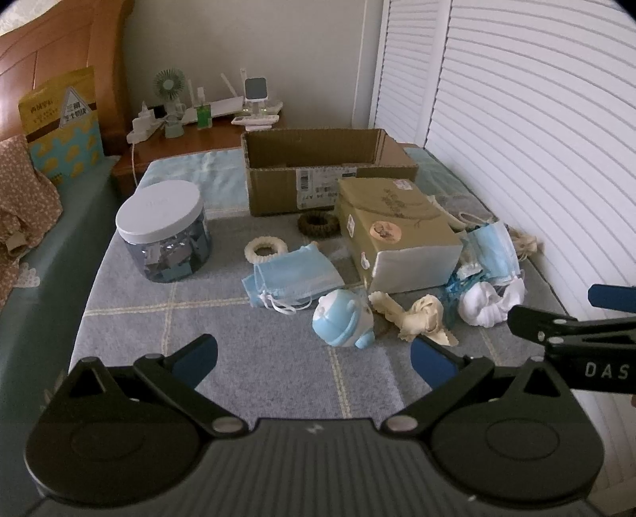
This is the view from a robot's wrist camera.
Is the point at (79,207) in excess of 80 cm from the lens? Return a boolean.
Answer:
false
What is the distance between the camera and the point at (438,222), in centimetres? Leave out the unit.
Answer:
27.7
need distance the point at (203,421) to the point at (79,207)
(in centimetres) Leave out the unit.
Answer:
71.4
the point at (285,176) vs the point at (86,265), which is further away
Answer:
point at (86,265)
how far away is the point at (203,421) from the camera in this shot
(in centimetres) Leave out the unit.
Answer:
5.9
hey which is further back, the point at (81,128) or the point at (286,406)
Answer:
point at (81,128)
